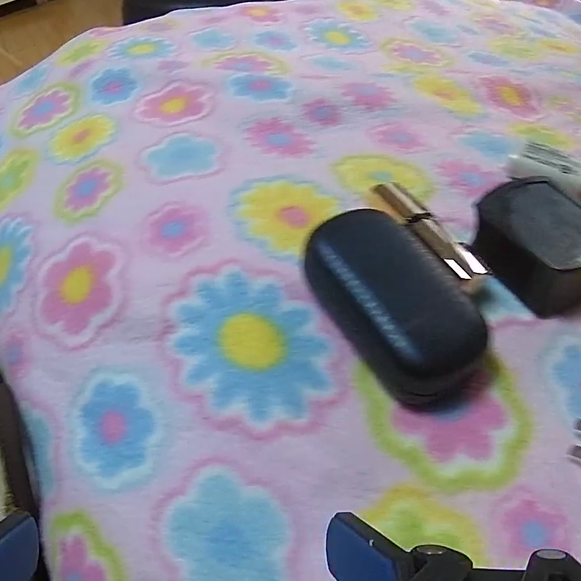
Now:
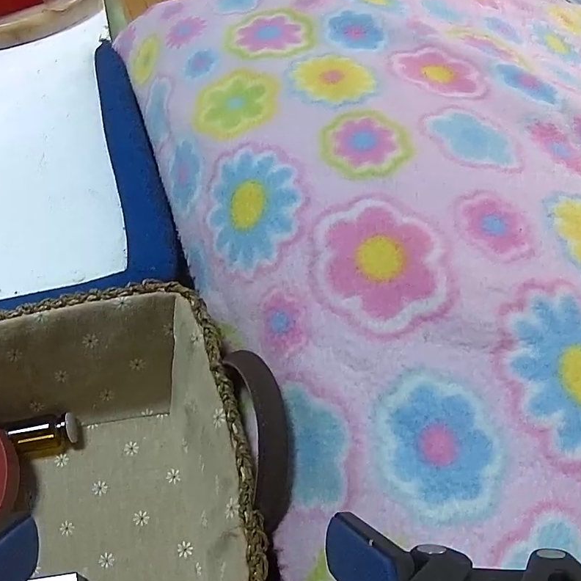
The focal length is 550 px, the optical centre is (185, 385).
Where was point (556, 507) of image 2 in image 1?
[215, 461]
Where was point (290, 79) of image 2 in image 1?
[47, 148]
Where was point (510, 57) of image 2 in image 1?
[266, 66]
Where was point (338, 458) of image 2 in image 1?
[49, 454]
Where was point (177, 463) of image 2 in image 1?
hidden
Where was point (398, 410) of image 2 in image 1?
[85, 405]
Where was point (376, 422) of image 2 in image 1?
[70, 419]
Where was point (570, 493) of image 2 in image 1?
[227, 446]
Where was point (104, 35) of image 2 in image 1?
out of view
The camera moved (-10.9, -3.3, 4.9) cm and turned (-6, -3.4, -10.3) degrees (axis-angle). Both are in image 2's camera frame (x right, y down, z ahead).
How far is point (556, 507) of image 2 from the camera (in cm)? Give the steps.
In image 1: (215, 461)
Lens distortion: too large to triangulate
Estimated depth ≈ 15.5 cm
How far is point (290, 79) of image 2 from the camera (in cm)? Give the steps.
In image 1: (47, 148)
Lens distortion: too large to triangulate
Estimated depth ≈ 30.3 cm
